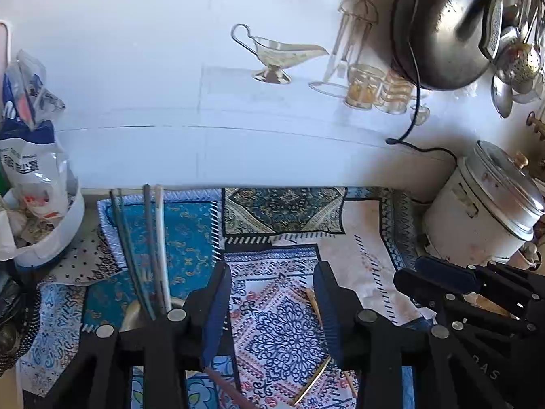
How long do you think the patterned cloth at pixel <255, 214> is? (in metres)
0.239 metres

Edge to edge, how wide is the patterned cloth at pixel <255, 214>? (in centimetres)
8.6 centimetres

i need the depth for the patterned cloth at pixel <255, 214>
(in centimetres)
47.1 centimetres

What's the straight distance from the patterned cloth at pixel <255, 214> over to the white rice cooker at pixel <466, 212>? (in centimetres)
41.7 centimetres

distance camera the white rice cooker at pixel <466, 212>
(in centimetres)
37.1 centimetres

